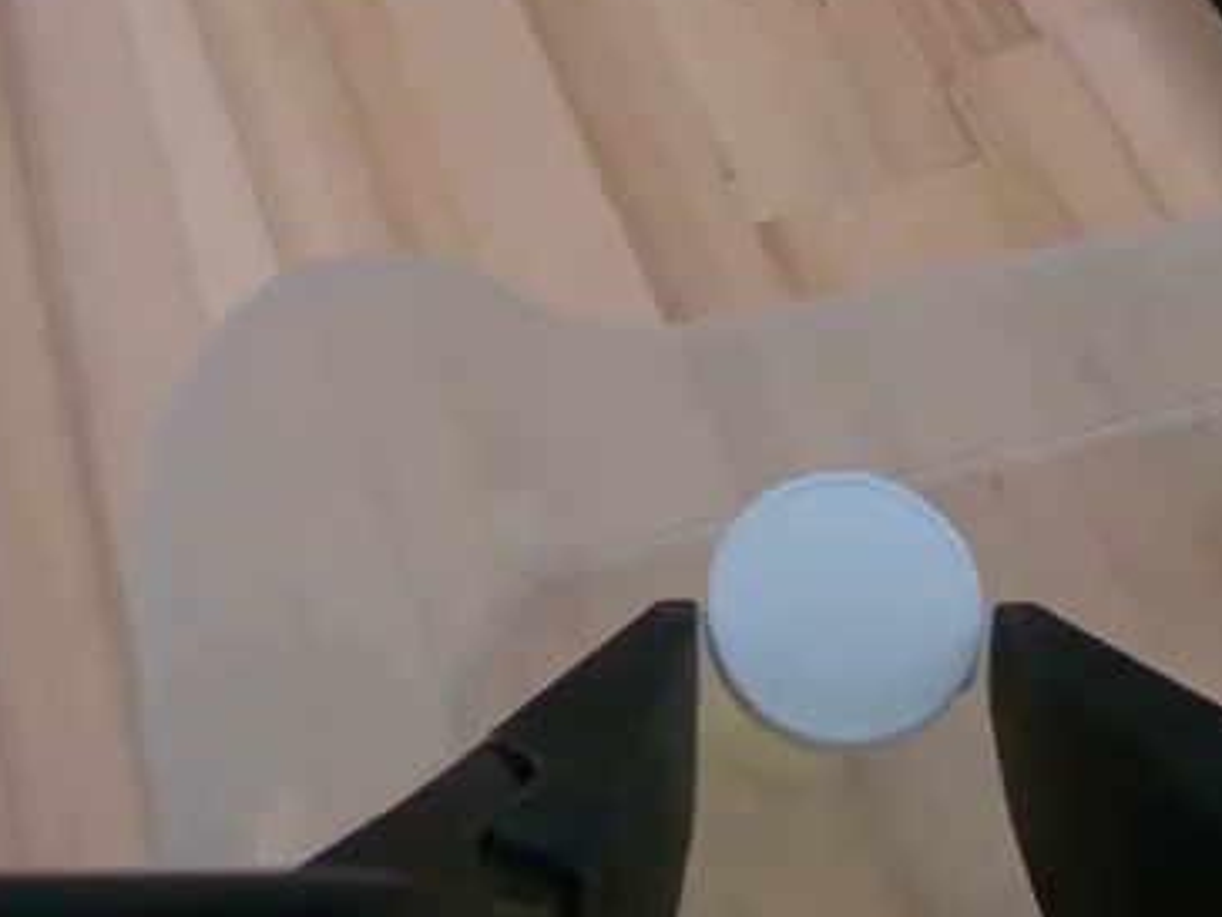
Q: Looking at the picture, what's the actual width of the white cap? Roughly is fine.
A: approximately 3 cm
Q: Depth to the white cap, please. Roughly is fine.
A: approximately 10 cm
